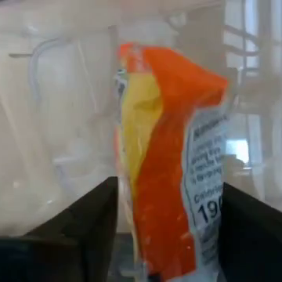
From the wrist camera view, how far is the orange Maruchan noodle packet at (168, 195) from the fingertips?
Answer:
Approximately 1.5 in.
